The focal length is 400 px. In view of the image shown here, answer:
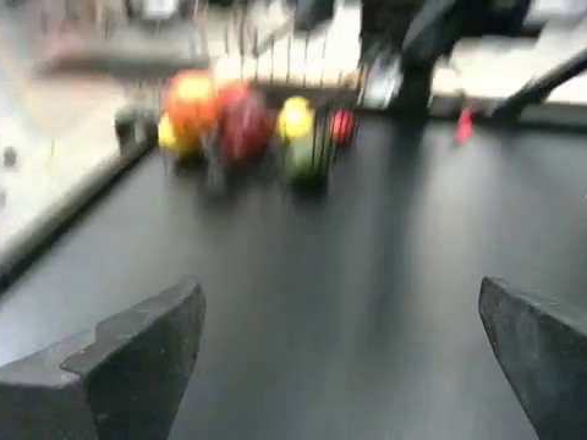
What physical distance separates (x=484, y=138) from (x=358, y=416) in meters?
0.435

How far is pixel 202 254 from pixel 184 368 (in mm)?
343

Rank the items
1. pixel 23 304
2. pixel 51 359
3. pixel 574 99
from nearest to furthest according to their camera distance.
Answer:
1. pixel 51 359
2. pixel 23 304
3. pixel 574 99

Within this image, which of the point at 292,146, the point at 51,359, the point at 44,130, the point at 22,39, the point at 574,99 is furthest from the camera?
the point at 22,39

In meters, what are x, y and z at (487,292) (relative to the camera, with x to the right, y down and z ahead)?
(0.051, 0.019, 0.102)

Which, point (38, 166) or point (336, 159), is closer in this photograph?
point (336, 159)

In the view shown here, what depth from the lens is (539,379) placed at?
0.080 meters

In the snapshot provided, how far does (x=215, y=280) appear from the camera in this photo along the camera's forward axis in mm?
397

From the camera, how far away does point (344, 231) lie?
0.435 meters

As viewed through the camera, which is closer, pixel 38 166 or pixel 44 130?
pixel 38 166

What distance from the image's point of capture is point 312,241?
16.83 inches

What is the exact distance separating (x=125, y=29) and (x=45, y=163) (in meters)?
2.503

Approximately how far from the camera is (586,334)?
2.69 inches

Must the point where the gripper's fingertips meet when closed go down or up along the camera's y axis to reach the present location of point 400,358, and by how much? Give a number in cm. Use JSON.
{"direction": "down", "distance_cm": 9.3}

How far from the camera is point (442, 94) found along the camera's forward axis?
617mm

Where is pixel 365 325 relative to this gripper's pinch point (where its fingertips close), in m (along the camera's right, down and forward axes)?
(0.048, 0.072, 0.234)

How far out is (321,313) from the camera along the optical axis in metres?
0.356

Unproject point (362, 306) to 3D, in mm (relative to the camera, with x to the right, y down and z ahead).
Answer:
(63, 78, 358)

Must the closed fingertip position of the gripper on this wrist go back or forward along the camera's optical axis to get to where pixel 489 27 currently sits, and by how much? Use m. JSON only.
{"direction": "forward", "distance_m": 0.155}

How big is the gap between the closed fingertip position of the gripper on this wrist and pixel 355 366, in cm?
23.1

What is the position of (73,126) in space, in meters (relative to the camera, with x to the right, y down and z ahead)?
(-1.435, -0.613, 2.641)

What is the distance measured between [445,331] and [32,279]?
16.29 inches

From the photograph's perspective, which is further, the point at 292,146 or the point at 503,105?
the point at 503,105

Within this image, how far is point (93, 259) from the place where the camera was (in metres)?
0.436

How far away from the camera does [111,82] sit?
3145 mm

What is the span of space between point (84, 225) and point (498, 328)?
488mm

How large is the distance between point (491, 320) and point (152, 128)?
602 mm
